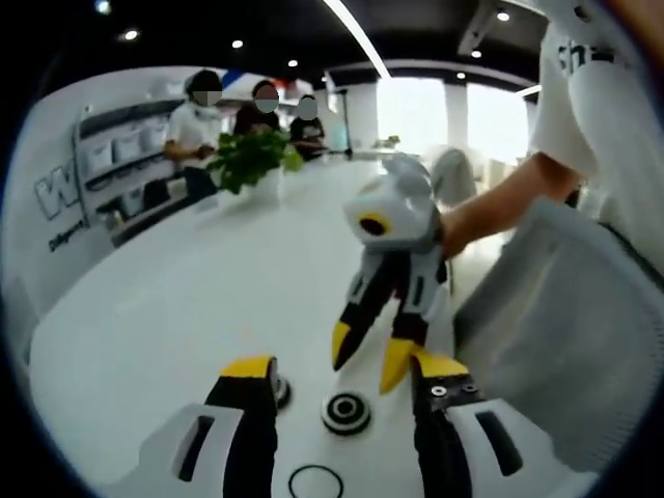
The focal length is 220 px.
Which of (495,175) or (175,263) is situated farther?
(495,175)

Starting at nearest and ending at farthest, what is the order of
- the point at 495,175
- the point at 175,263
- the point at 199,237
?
1. the point at 175,263
2. the point at 199,237
3. the point at 495,175

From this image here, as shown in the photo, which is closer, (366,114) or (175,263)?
(175,263)

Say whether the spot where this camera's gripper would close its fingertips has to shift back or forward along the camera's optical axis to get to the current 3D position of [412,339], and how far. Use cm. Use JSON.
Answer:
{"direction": "forward", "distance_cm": 4.2}

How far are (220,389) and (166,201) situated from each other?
2365mm

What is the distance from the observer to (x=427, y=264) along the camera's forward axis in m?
0.180

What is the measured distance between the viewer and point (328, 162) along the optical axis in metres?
1.847

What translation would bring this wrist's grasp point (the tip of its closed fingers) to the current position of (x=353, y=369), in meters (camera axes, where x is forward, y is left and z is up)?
(0.092, -0.012, -0.062)

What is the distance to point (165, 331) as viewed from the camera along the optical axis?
249 millimetres

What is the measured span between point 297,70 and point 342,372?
17.288 feet

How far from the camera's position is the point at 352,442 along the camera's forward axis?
138 millimetres

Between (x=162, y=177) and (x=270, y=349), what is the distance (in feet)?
9.324

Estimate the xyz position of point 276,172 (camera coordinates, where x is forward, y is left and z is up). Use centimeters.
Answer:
(73.9, 22.6, 29.5)

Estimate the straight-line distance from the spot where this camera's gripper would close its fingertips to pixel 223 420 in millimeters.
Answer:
79

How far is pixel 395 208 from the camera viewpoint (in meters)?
0.164

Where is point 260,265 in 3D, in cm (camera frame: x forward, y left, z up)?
(40.4, 14.9, -2.1)

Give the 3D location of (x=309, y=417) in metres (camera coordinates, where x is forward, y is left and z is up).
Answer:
(0.161, 0.027, -0.151)

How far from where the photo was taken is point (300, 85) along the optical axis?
12.131ft

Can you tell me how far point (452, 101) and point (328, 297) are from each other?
5.375 m

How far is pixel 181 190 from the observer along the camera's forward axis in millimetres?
1902

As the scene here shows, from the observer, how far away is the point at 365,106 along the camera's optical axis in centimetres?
434.7

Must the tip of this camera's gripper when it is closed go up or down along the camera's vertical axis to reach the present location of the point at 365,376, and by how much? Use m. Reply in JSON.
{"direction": "down", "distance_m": 0.066}

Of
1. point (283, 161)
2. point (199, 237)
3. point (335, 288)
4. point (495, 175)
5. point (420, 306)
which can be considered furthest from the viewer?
point (495, 175)

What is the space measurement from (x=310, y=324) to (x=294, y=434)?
0.144 meters

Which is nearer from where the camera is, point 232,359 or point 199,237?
point 232,359

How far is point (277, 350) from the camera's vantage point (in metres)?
0.235

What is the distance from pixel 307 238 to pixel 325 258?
10.6 cm
